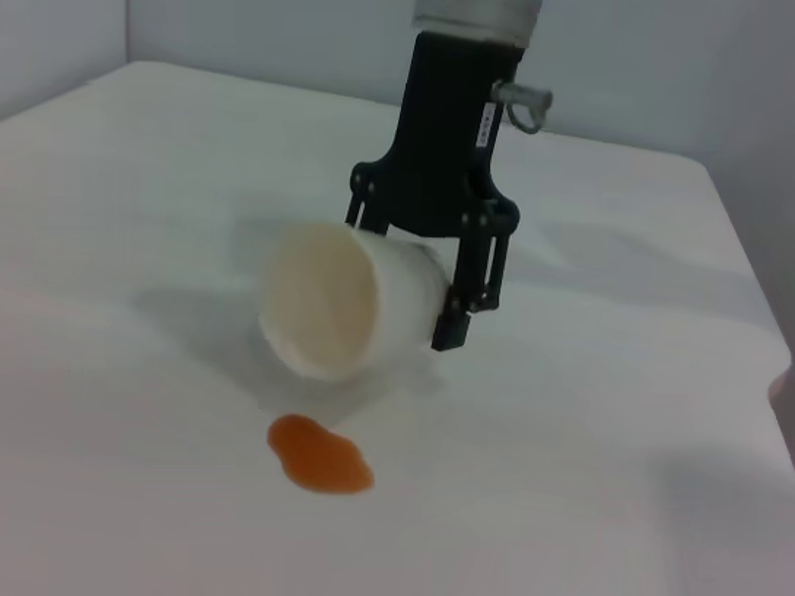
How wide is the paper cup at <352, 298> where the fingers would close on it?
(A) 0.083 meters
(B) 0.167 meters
A
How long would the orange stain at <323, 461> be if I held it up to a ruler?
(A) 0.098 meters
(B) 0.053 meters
B
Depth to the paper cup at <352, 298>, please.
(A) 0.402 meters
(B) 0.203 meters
A
